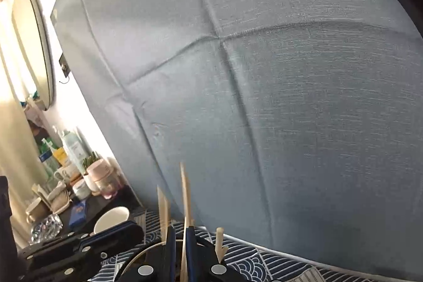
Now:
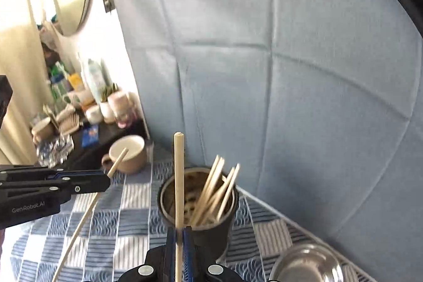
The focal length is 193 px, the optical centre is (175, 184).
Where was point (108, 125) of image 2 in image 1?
[97, 197]
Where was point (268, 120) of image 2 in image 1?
[255, 141]
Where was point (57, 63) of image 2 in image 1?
[43, 139]
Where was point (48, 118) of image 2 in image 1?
[39, 198]
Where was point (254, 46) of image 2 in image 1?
[196, 43]
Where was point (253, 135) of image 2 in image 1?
[243, 171]
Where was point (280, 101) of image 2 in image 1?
[259, 104]
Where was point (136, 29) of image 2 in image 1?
[90, 86]
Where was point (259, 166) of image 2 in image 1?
[265, 210]
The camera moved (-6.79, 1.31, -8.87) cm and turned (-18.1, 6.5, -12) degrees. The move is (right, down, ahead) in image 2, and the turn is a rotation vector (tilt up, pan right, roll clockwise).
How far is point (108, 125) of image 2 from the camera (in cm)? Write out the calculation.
Same point in image 1: (97, 197)
Lens distortion: too large to triangulate
Estimated depth ≈ 58.9 cm
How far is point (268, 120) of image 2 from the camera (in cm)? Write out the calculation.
Same point in image 1: (255, 141)
Lens distortion: too large to triangulate
Estimated depth ≈ 26.2 cm
